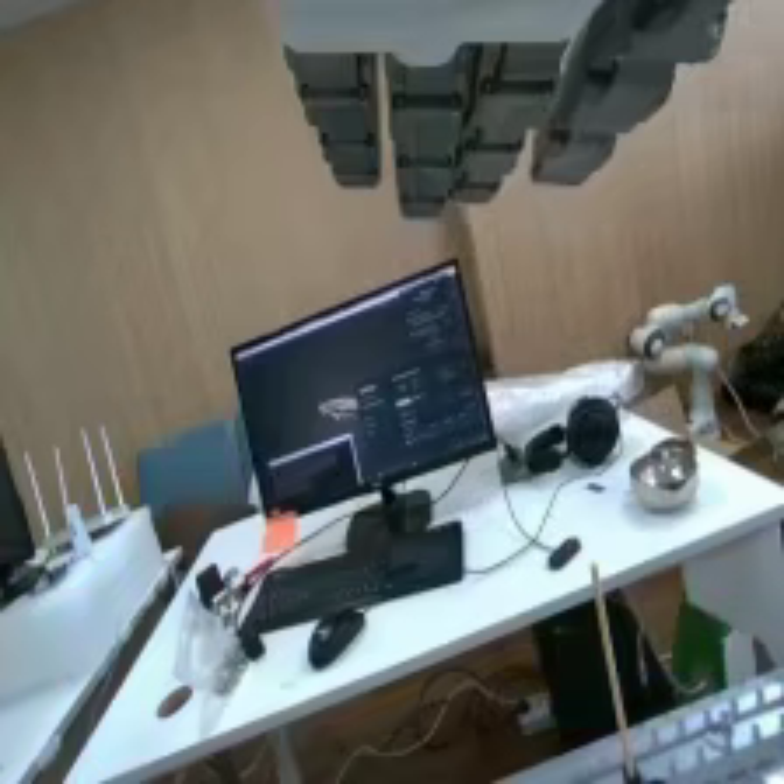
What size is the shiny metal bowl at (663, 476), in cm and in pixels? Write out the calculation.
Real span ~ 12.4 cm
Edges: (663, 439), (663, 509)
Apparent span = 509 - 439 = 70 px
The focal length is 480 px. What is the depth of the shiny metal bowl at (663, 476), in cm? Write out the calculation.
Depth = focal length * real span / apparent span = 480 * 12.4 / 70 = 85.0 cm
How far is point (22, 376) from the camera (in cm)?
270.4
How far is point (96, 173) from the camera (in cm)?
256.4
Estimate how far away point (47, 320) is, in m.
2.669
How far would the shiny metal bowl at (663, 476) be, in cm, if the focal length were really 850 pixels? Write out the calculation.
Depth = focal length * real span / apparent span = 850 * 12.4 / 70 = 150.6 cm
